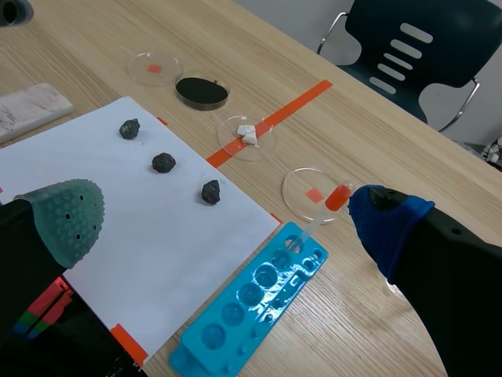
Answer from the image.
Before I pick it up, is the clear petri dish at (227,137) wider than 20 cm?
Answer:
no
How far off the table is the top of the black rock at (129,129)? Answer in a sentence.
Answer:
It reaches 2.0 cm.
